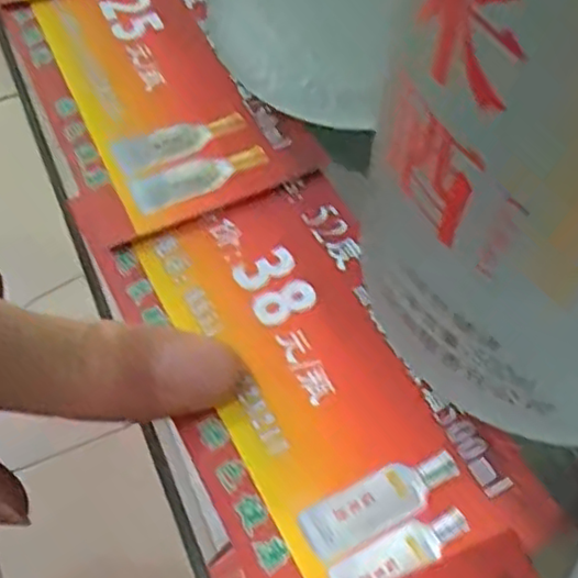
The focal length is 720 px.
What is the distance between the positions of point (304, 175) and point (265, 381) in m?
0.047

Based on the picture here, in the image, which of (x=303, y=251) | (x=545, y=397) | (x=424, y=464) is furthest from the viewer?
(x=303, y=251)

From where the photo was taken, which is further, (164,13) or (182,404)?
(164,13)

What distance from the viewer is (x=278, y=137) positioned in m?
0.156

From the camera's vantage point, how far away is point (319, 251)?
0.143 m

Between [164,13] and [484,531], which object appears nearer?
[484,531]

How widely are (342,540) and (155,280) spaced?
0.195 feet

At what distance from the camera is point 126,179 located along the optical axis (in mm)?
148

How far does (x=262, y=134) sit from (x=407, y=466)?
3.00 inches

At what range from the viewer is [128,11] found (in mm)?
179

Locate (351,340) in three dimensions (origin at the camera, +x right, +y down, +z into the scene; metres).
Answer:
(0.011, 0.009, 0.133)

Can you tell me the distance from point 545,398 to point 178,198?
82mm

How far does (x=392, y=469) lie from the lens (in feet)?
0.397

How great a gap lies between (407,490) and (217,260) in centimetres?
5.6

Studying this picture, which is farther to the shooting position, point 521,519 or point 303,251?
point 303,251

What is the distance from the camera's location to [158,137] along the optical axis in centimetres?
15.6

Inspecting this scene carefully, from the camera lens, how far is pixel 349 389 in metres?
0.129

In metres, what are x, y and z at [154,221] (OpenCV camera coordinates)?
(-0.027, -0.014, 0.145)

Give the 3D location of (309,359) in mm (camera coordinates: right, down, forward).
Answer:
(4, 13, 132)

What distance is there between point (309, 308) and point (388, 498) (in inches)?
1.50

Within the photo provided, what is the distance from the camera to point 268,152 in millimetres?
154

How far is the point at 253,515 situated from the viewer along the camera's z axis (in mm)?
118

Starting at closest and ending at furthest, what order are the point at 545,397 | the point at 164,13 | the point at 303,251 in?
the point at 545,397 → the point at 303,251 → the point at 164,13
